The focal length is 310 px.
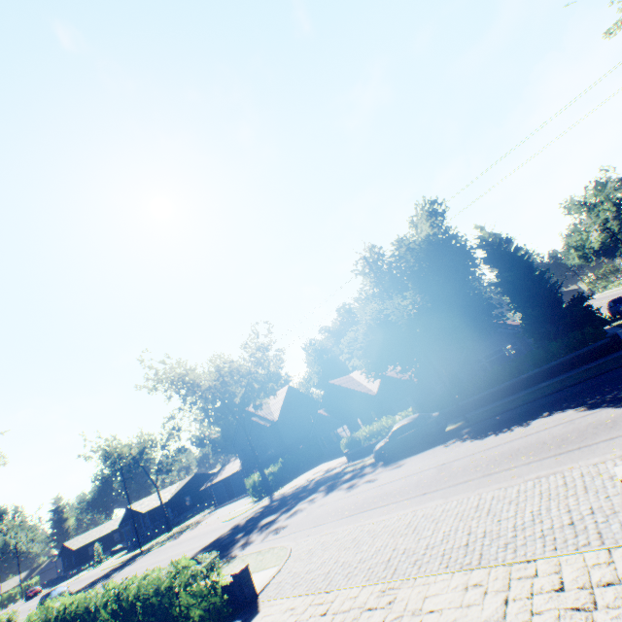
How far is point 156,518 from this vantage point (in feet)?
201

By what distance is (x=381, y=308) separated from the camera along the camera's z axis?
24.4 m

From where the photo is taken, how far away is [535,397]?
619 inches

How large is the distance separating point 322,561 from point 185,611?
414cm

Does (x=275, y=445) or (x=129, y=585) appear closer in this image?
(x=129, y=585)

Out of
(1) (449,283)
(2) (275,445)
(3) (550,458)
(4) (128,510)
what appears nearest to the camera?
(3) (550,458)

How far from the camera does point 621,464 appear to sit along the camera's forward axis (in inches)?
269

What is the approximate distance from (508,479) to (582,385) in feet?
28.1

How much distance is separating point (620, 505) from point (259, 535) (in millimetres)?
17007

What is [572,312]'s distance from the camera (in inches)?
741

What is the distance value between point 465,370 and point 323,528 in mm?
22182

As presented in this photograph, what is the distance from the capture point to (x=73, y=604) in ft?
46.6

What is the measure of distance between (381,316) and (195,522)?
132 ft

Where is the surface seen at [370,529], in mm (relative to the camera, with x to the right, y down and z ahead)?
(1968, 7186, 10242)

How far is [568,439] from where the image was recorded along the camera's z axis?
933cm

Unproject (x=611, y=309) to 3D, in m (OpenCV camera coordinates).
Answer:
(26.46, -0.13, 27.36)

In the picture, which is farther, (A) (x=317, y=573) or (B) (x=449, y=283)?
(B) (x=449, y=283)

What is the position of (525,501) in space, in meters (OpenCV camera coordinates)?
(4.97, 4.43, 7.21)

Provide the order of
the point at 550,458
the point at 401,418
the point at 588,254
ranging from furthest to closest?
the point at 588,254
the point at 401,418
the point at 550,458

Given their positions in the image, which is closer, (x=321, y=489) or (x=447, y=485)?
(x=447, y=485)

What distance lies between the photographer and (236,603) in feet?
31.8

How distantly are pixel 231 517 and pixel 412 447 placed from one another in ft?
66.9

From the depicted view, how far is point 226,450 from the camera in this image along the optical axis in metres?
74.1
